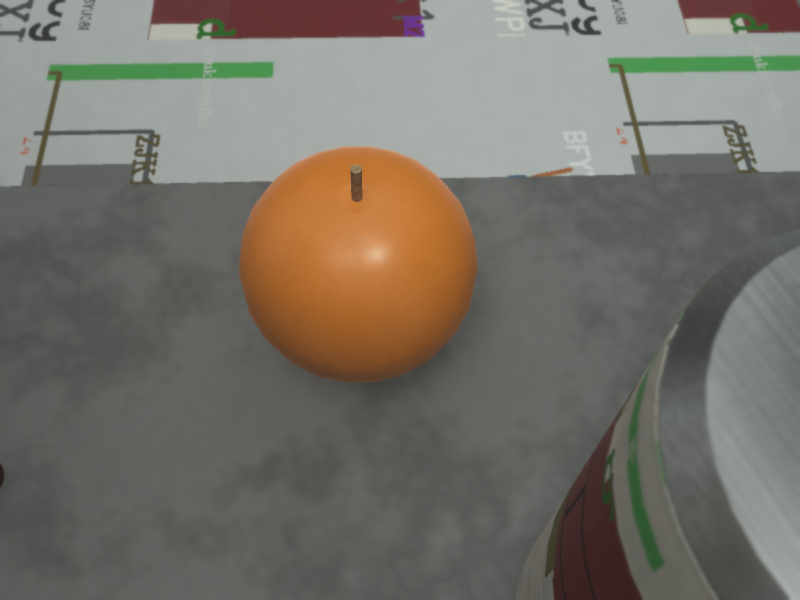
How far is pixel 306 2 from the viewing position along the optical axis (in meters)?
0.30

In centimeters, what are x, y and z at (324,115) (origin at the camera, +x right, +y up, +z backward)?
(-2.5, 6.1, -27.4)

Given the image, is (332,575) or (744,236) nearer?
(332,575)

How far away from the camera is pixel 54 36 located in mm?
290

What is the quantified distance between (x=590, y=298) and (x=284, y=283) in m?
0.10

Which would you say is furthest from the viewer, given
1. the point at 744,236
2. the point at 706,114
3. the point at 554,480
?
the point at 706,114

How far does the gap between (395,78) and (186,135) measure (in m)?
0.07

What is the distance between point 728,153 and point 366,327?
15.2 centimetres

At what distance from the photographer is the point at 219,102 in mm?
276

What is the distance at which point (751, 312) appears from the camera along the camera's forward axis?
0.317ft

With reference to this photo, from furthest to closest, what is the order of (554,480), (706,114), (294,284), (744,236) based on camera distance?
(706,114)
(744,236)
(554,480)
(294,284)

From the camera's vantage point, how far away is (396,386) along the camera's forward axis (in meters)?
0.22

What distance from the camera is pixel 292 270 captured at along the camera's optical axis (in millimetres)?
185

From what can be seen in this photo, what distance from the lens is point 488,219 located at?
10.00 inches

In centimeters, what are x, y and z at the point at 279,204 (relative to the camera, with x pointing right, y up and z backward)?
(-2.8, 2.2, -19.2)

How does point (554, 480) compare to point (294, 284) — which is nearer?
point (294, 284)

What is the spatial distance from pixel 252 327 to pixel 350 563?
71 millimetres

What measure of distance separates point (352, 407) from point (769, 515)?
146mm

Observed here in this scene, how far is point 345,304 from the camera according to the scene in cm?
18.3

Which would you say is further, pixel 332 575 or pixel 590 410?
pixel 590 410

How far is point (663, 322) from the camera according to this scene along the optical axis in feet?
0.78

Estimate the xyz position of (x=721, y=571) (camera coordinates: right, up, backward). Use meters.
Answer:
(0.033, -0.028, -0.084)
